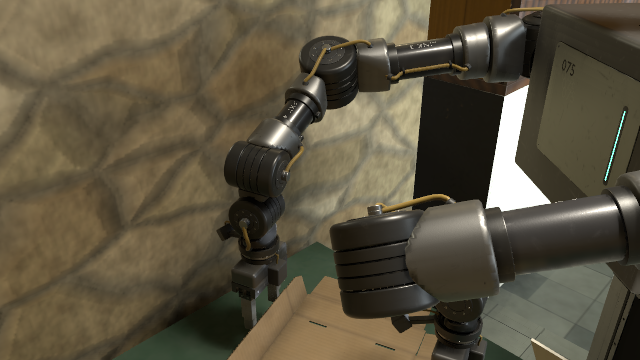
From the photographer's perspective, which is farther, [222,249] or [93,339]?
[222,249]

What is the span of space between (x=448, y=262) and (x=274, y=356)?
0.555m

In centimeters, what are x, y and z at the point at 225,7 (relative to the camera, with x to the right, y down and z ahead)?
(-16.2, -29.6, 90.7)

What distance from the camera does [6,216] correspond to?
2.504ft

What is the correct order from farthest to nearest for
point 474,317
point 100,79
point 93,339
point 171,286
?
point 171,286, point 93,339, point 100,79, point 474,317

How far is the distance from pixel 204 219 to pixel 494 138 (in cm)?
101.8

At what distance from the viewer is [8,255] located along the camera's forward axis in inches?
30.87

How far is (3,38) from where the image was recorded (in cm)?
68.6

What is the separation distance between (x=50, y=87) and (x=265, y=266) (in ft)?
1.380

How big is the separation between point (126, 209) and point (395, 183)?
80.6 cm

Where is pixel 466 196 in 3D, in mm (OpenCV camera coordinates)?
(503, 57, 1814)

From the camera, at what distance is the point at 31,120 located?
0.744 m

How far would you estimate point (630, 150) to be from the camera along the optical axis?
23.86 inches

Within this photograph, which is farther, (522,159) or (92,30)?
(522,159)

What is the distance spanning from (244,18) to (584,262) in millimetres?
700

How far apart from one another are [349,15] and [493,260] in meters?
0.796

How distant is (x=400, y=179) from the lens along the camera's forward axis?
1.507 m

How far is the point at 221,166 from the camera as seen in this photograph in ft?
3.343

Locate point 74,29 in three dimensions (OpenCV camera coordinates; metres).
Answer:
(-0.346, -0.212, 0.744)

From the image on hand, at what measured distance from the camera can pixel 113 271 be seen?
0.924 m

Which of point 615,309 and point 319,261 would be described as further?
point 319,261

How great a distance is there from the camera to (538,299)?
2.222 metres

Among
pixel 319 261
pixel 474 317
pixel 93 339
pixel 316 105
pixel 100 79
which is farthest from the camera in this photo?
pixel 319 261
